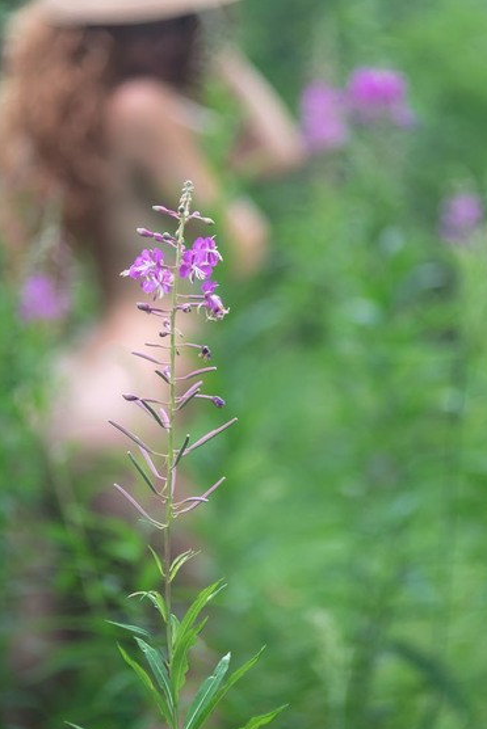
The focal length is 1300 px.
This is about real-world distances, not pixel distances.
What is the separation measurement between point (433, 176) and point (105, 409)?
26.4 feet

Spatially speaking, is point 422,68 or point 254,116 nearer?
point 254,116

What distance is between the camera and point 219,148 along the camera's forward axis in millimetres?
2632

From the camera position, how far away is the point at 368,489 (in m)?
2.88

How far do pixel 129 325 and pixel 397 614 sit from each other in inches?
40.6

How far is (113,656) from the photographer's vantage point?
2464 millimetres

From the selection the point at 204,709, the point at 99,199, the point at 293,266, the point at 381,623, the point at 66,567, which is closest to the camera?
the point at 204,709

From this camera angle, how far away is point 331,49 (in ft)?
12.4

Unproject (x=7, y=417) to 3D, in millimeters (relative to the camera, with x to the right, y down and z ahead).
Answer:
(-489, 110, 2671)

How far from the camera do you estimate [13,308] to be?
2726mm

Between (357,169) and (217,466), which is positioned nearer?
(217,466)

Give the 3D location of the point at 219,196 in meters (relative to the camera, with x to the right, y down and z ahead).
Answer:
(-0.05, -0.33, 2.56)

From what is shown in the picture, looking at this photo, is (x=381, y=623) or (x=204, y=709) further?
(x=381, y=623)

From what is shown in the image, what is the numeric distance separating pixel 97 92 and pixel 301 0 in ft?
32.0

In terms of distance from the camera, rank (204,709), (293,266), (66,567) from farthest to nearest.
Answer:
(293,266)
(66,567)
(204,709)

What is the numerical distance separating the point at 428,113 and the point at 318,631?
8563mm

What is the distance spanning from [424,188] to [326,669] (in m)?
9.29

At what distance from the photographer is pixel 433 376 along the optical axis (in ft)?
9.48

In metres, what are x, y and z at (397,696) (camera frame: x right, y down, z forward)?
(0.37, 0.80, 3.11)

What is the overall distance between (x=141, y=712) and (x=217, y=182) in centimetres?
104

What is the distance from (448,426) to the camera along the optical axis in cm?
291

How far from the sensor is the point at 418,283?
283 centimetres

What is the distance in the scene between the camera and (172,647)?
1177 mm
